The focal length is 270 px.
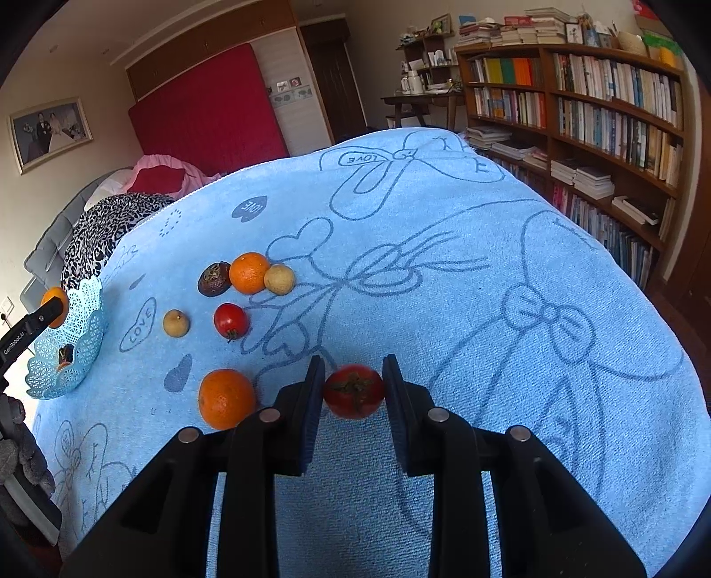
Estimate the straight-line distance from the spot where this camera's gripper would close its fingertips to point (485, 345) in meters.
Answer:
0.081

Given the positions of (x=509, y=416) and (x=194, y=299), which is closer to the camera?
(x=509, y=416)

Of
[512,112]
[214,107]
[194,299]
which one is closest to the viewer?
[194,299]

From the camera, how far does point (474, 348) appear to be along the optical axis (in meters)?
0.150

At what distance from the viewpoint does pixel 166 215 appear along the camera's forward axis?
0.462 meters

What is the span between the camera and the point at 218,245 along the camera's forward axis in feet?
1.067

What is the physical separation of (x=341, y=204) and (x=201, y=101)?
3.556m

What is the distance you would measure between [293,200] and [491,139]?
1.804 metres

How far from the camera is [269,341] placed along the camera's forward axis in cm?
19.3

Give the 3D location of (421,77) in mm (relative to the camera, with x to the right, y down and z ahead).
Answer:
(653, -2063, 1954)

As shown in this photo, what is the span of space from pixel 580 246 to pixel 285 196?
1.235 feet

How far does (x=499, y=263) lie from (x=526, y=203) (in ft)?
0.370

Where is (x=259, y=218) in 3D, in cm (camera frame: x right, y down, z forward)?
(-12.7, -10.1, 34.6)

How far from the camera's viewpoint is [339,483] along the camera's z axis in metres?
0.114

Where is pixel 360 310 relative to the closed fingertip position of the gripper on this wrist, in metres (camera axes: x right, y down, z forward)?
(0.004, -0.024, 0.065)

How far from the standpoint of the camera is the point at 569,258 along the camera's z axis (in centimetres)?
17.4

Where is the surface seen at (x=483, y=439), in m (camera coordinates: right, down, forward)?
(0.039, 0.044, 0.067)

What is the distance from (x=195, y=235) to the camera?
1.214 feet

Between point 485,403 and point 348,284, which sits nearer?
point 485,403

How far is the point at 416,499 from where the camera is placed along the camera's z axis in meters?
0.100

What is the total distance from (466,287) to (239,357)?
17.4 cm

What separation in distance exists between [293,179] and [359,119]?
5364mm

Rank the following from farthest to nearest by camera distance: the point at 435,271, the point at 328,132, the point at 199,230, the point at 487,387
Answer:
the point at 328,132 > the point at 199,230 > the point at 435,271 > the point at 487,387

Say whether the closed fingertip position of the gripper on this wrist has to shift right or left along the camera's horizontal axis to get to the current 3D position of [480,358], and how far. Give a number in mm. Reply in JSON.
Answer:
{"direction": "right", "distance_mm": 73}

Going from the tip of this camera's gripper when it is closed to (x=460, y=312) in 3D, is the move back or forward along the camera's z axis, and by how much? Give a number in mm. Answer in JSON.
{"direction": "forward", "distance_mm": 42}

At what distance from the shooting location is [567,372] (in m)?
0.118

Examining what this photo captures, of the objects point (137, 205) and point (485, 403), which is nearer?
point (485, 403)
